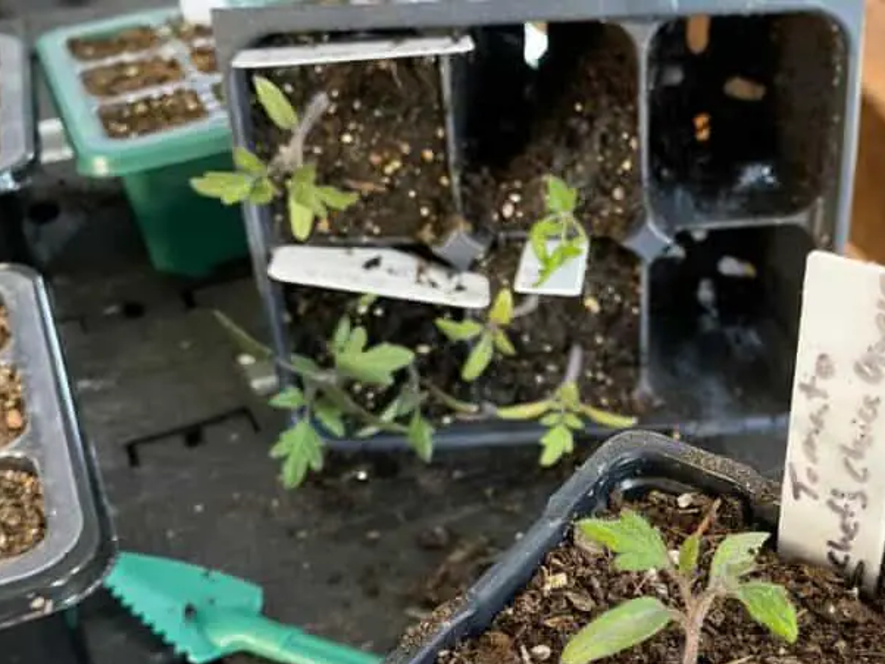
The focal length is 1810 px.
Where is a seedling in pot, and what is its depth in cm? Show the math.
Location: (693, 600)
Endpoints: (569, 641), (785, 589)
Size in the image = √((785 − 569)² + (641 − 589)²) = 222 px
Actual size ≈ 3.8 cm
Distance from the camera = focal length × actual size / size in the image = 1810 × 3.8 / 222 = 31.0 cm
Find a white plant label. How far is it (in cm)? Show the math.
Location: (848, 412)
Endpoints: (834, 567), (868, 263)
Size in the image = √((868 − 834)² + (567 − 263)²) = 306 px
Actual size ≈ 5.2 cm
Distance from the camera = focal length × actual size / size in the image = 1810 × 5.2 / 306 = 30.8 cm
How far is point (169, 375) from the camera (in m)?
0.518
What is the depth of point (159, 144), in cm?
50.5
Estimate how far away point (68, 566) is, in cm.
38.2
